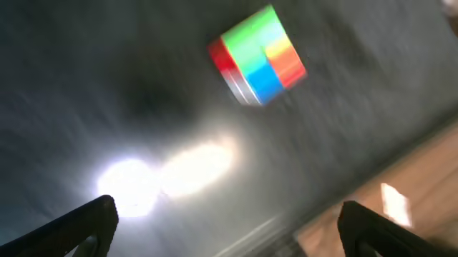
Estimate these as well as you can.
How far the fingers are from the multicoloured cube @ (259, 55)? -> From the end effector fingertips to the multicoloured cube @ (259, 55) it is 12.6 centimetres.
